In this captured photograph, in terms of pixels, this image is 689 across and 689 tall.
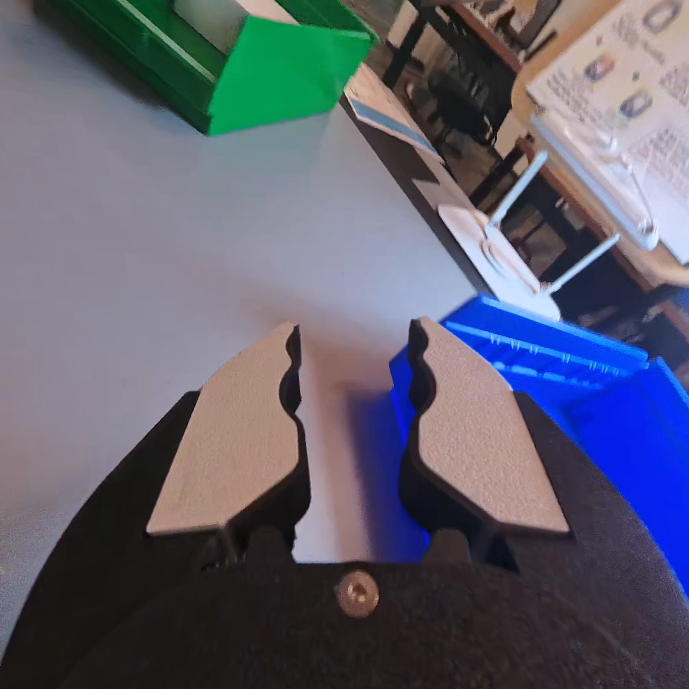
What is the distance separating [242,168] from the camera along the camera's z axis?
328mm

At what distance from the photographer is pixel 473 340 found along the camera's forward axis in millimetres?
236

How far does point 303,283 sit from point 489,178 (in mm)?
2019

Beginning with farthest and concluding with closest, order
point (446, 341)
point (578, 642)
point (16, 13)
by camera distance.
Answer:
point (16, 13), point (446, 341), point (578, 642)

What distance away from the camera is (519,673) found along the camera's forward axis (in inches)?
1.63

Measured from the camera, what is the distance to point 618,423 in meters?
0.352

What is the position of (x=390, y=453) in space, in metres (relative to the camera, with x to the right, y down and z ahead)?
(0.032, 0.074, 0.241)

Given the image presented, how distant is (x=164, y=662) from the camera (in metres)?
0.044

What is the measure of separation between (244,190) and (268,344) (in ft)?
0.818

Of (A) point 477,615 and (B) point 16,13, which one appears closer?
(A) point 477,615

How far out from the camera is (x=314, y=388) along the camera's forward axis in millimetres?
238

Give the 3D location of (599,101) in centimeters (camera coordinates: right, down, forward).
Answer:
(29.4, -28.0, 39.3)

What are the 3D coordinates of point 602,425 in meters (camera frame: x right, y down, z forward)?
(0.278, 0.086, 0.364)

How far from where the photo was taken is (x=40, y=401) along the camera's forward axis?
0.160 meters

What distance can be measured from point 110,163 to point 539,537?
321 millimetres

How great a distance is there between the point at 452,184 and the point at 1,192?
60.9 centimetres

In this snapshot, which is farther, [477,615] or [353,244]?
[353,244]

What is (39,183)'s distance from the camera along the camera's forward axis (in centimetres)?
21.7

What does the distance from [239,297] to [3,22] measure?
0.911 feet

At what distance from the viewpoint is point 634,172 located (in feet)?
1.220

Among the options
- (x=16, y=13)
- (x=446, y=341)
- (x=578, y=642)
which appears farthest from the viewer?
(x=16, y=13)

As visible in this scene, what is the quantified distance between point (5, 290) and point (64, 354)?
4.3 cm

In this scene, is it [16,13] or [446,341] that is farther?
[16,13]
